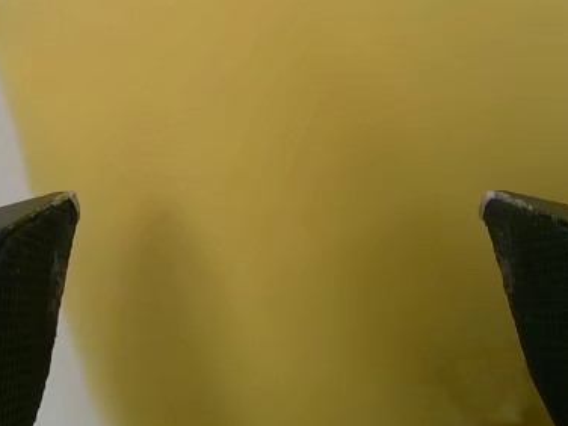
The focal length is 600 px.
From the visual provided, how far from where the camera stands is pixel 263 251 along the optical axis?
11.4 cm

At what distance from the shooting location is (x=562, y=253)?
0.082 m

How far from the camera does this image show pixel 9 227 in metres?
0.072

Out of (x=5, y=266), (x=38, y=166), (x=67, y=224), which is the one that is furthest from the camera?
(x=38, y=166)

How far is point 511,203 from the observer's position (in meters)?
0.094

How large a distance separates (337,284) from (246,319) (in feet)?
0.057

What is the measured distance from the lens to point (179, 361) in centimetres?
10.7

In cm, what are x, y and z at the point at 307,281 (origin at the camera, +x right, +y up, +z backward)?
(0.4, -1.2, -10.8)

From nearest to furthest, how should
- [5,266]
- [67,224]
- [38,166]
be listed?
[5,266], [67,224], [38,166]

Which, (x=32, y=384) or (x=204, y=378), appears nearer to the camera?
(x=32, y=384)

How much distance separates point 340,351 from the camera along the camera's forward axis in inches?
3.97

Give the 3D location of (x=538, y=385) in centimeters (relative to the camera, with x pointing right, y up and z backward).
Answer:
(3.5, -2.3, -8.7)

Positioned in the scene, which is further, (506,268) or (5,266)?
(506,268)

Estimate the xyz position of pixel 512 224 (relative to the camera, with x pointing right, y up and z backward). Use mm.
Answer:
(34, -1, -93)

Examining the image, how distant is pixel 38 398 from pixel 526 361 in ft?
0.225

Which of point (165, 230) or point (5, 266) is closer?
point (5, 266)

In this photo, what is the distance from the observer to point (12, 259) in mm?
71

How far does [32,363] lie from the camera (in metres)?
0.078

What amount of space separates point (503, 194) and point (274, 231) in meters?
0.041

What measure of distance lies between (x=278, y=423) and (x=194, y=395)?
0.052 feet

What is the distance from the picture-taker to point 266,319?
4.27 inches
